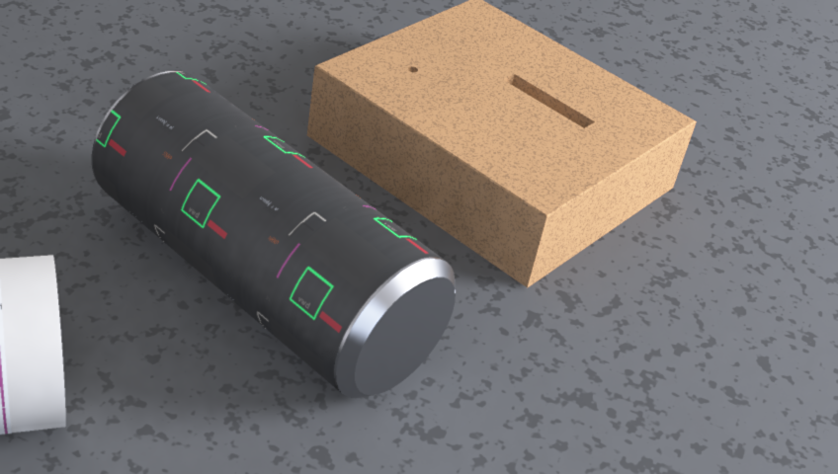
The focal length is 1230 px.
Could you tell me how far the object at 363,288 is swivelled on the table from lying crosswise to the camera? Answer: ~44 deg
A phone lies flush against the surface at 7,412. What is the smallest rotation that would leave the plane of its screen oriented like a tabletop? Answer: ~88 deg
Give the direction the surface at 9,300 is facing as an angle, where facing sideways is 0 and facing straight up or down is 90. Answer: ~74 deg
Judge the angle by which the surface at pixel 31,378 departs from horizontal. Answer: ~68 deg
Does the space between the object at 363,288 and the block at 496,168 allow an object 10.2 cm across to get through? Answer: no
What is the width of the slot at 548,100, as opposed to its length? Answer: ~0.8 cm
